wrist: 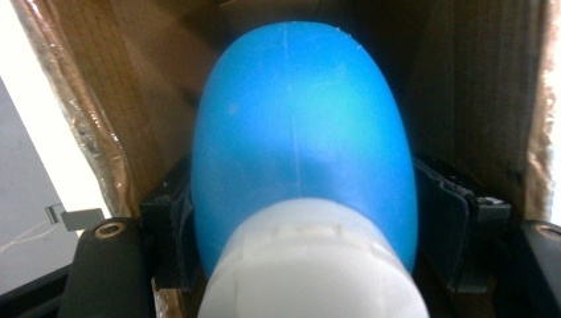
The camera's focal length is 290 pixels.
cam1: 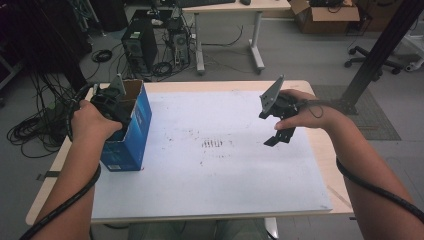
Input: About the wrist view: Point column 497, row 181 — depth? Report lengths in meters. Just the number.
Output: 0.063
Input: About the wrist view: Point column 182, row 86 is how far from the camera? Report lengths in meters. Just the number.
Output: 0.112
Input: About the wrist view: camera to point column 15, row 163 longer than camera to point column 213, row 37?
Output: Yes
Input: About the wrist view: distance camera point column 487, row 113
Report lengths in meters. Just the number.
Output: 0.070
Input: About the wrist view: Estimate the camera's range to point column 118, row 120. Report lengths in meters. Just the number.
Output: 0.073
